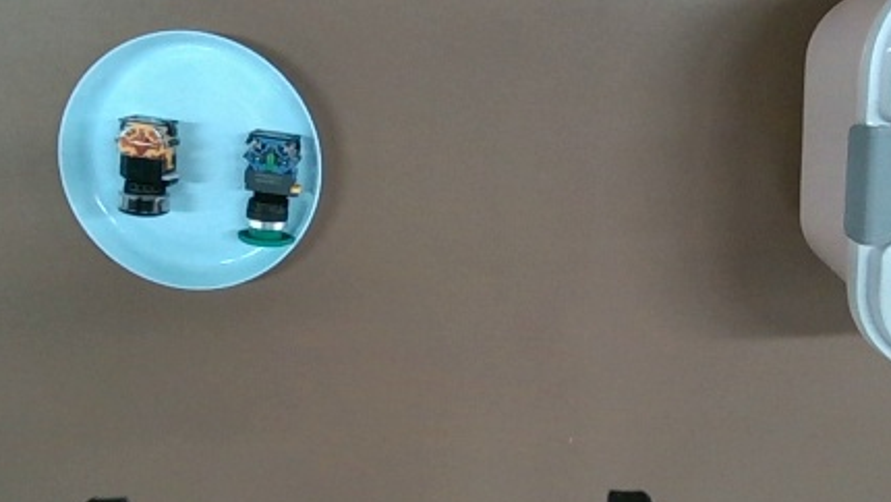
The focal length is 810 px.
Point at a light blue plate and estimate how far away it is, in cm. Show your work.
Location: (195, 77)
Edge pixels: (190, 32), (190, 289)
Apparent size = 289 − 32 = 257 px
Actual size ≈ 18.3 cm
Distance from the camera = focal length × actual size / apparent size = 810 × 18.3 / 257 = 57.7 cm
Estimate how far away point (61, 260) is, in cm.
59.8
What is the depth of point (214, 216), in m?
0.586
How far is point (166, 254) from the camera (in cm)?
59.1
